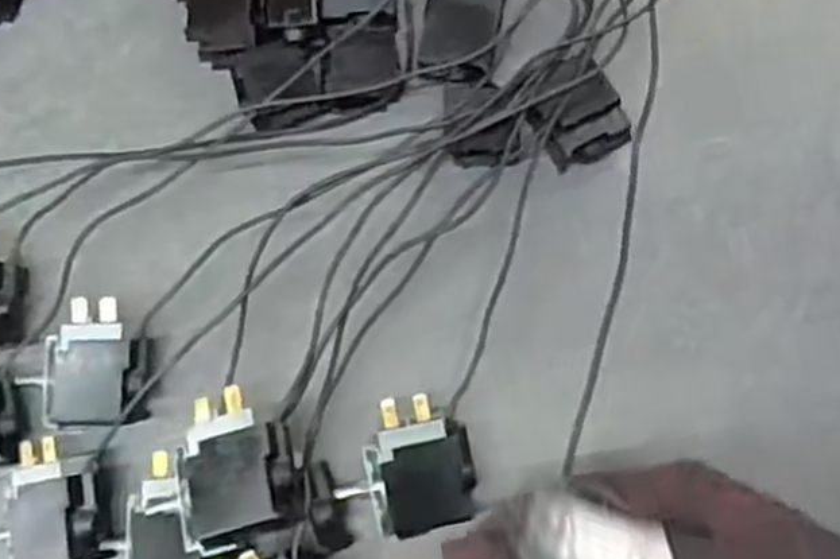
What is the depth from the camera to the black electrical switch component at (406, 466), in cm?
42.8
